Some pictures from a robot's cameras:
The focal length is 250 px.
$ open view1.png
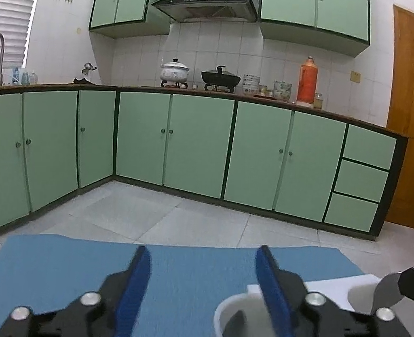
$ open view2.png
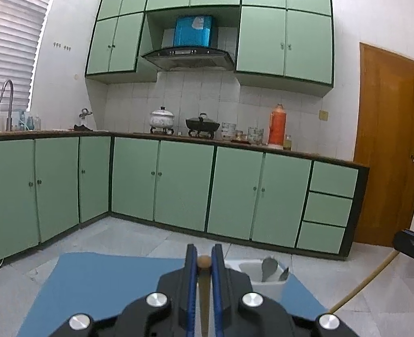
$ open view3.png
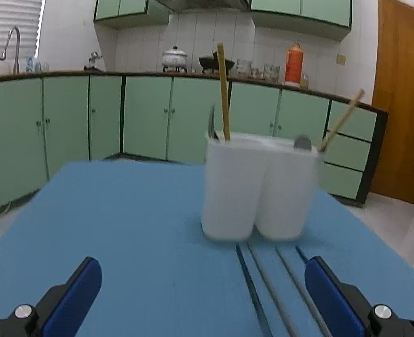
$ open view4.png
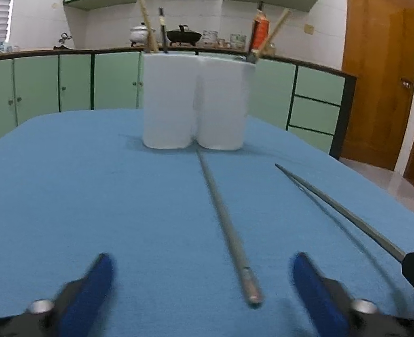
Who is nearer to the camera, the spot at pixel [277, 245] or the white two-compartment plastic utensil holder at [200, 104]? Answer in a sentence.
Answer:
Looking at the spot at pixel [277, 245] and the white two-compartment plastic utensil holder at [200, 104], what sits nearer the lens is the spot at pixel [277, 245].
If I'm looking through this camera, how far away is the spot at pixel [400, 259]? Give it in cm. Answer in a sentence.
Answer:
Along the camera's viewing axis, the spot at pixel [400, 259] is 11.8 centimetres out.
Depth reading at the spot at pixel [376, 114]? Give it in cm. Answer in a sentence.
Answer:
The spot at pixel [376, 114] appears at a camera distance of 208.0 centimetres.
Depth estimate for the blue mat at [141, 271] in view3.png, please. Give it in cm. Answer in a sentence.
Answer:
The distance from the camera to the blue mat at [141, 271] in view3.png is 23.3 centimetres.
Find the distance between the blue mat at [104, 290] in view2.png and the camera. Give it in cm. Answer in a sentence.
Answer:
The blue mat at [104, 290] in view2.png lies at roughly 42.0 centimetres from the camera.
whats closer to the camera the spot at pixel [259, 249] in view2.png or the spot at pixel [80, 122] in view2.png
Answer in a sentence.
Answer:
In the comparison between the spot at pixel [259, 249] in view2.png and the spot at pixel [80, 122] in view2.png, the closer to the camera is the spot at pixel [259, 249] in view2.png.
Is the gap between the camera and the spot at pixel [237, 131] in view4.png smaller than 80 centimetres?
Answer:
yes
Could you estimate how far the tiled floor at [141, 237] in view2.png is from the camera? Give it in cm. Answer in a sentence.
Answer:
The depth of the tiled floor at [141, 237] in view2.png is 186.4 centimetres.
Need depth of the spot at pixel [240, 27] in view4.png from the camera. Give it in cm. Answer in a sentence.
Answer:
Looking through the camera, the spot at pixel [240, 27] in view4.png is about 207.5 centimetres away.
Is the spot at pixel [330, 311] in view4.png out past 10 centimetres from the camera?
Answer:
no
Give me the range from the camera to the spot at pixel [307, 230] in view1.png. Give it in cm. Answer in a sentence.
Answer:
The spot at pixel [307, 230] in view1.png appears at a camera distance of 157.2 centimetres.
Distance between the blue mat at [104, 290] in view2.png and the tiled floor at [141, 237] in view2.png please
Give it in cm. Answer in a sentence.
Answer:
The estimated distance from the tiled floor at [141, 237] in view2.png to the blue mat at [104, 290] in view2.png is 150.8 centimetres.
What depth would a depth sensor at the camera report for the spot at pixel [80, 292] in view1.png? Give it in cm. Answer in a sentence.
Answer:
Relative to the camera, the spot at pixel [80, 292] in view1.png sits at a depth of 23.4 centimetres.
